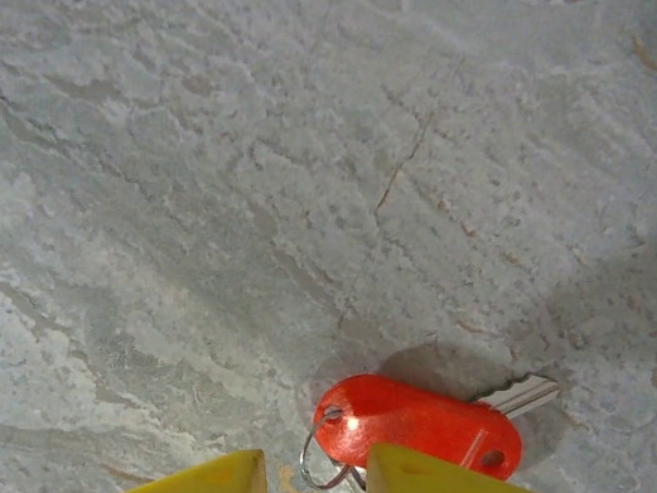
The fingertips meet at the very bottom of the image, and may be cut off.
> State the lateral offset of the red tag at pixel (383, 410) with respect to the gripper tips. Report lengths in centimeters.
right 1.4 centimeters
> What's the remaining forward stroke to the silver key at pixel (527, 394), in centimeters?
1.9 centimeters
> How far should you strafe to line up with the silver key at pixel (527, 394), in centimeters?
right 4.7 centimeters
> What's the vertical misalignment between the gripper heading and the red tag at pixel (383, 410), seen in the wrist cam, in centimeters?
up 0.3 centimeters
